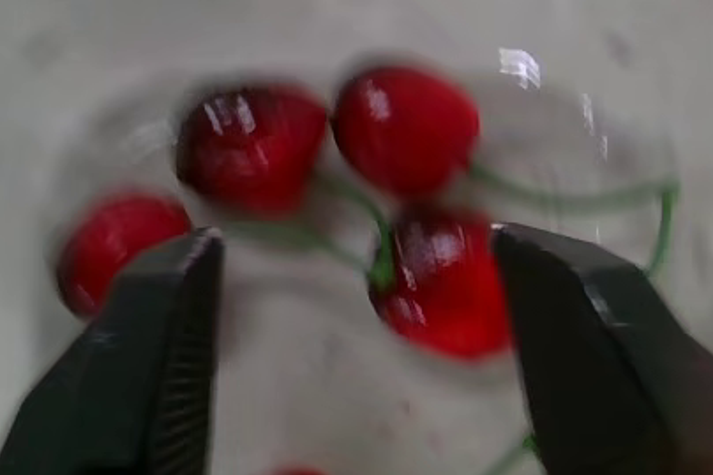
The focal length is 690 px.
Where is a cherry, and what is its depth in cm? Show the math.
Location: (405, 126)
Edges: (336, 106), (468, 154)
Span in the image = √((468 - 336)² + (154 - 106)²) = 140 px
Physical span ≈ 3.0 cm
Distance = focal length · physical span / span in the image = 690 · 3.0 / 140 = 14.8 cm
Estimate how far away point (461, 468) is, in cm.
14.3
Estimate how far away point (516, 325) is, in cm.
9.7
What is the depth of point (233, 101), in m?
0.145
